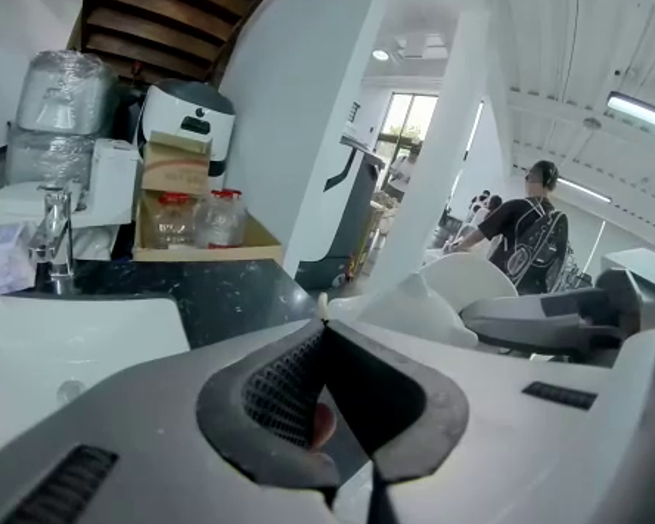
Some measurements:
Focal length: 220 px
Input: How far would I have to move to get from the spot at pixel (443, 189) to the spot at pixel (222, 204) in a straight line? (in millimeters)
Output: Somewhere around 1334 millimeters.
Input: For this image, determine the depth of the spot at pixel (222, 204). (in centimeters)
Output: The camera is 104.2 centimeters from the spot at pixel (222, 204).
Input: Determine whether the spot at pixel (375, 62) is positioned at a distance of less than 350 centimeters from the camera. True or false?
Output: False.
